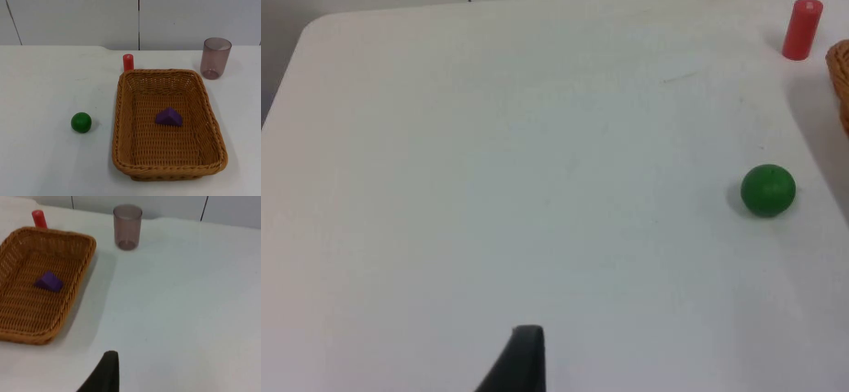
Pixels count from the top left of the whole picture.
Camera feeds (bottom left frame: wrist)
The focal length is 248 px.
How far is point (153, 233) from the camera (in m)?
0.71
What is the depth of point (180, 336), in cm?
47.3
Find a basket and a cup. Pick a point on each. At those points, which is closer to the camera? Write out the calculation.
Basket: pixel (26, 306), depth ~ 49.6 cm
Cup: pixel (127, 227), depth ~ 58.4 cm
Depths: 49.6 < 58.4
Closer: basket
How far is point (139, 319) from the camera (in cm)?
49.6
